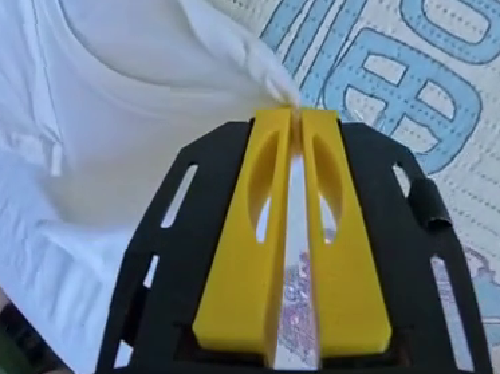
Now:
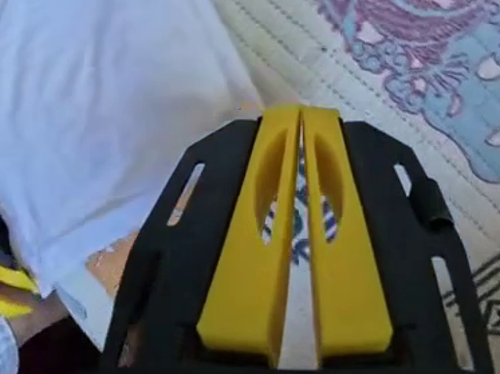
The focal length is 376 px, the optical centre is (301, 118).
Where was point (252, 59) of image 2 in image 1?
hidden
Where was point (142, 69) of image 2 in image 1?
hidden
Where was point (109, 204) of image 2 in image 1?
out of view
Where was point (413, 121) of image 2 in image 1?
out of view
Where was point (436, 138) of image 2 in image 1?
out of view
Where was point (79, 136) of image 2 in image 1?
out of view
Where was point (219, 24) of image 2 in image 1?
hidden
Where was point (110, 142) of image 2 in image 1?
out of view
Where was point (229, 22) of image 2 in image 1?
hidden
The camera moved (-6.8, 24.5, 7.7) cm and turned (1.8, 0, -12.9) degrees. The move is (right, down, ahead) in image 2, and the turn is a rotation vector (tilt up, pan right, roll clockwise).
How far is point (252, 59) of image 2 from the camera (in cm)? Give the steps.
Same point in image 1: hidden, so can't triangulate
Depth: about 21.5 cm
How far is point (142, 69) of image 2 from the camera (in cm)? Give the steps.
Same point in image 1: hidden, so can't triangulate
Depth: about 24.4 cm
